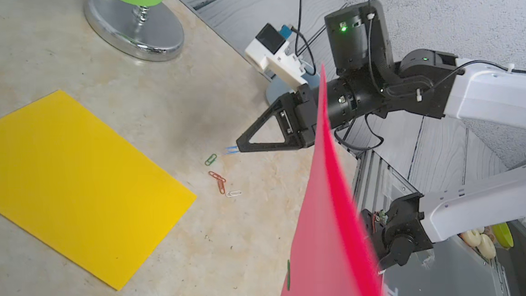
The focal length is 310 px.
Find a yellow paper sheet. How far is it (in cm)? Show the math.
Location: (47, 164)
Edges: (22, 228), (96, 117)
Apparent size = sqrt((96 - 22)^2 + (228 - 117)^2) = 133 px
Actual size: about 14.6 cm
Depth = focal length * actual size / apparent size = 310 * 14.6 / 133 = 34.0 cm
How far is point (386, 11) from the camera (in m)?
0.63
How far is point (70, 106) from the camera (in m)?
0.38
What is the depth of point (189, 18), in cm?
62.1
